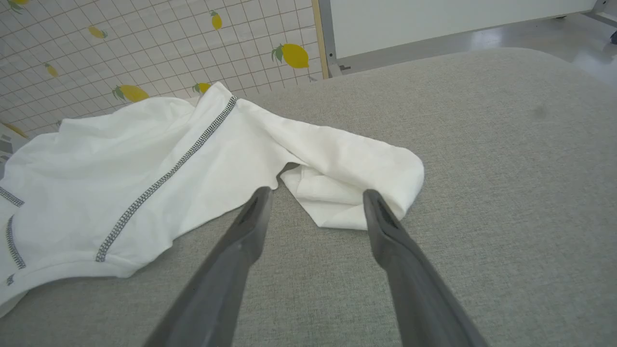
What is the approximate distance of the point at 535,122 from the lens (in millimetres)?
236

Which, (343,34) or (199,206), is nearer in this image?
(199,206)

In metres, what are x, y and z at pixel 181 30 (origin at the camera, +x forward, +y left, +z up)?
(0.701, 0.386, 0.434)

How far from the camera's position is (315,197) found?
0.20m

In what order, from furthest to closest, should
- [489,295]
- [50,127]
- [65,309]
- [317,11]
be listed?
[50,127]
[317,11]
[65,309]
[489,295]

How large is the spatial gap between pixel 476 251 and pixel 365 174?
96mm

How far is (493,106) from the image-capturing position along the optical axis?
0.26m

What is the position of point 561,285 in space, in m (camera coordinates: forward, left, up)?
(0.148, -0.167, -0.073)

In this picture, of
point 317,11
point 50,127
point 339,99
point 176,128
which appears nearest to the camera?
point 176,128

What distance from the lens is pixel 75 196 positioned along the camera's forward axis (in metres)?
0.25

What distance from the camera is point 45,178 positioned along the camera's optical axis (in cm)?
25.7

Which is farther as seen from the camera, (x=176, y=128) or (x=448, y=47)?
(x=448, y=47)

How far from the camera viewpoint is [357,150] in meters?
0.20

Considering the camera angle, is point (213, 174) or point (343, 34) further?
point (343, 34)

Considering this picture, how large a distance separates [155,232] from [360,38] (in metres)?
1.02

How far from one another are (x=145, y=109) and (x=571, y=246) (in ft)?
1.43

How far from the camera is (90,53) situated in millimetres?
717

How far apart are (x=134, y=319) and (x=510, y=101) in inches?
16.39

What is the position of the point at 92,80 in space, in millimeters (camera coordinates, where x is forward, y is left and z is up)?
(782, 740, 322)

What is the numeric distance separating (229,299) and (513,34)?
151.1 cm

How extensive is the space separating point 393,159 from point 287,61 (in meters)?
0.73

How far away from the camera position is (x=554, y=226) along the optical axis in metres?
0.17

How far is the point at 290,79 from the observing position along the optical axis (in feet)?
2.80
